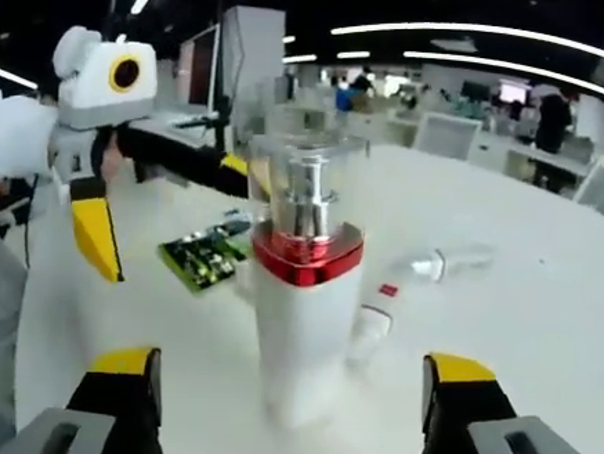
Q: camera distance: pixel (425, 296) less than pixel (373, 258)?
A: Yes.
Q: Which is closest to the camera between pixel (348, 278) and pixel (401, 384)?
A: Pixel (348, 278).
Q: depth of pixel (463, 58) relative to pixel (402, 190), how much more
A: About 124 inches.
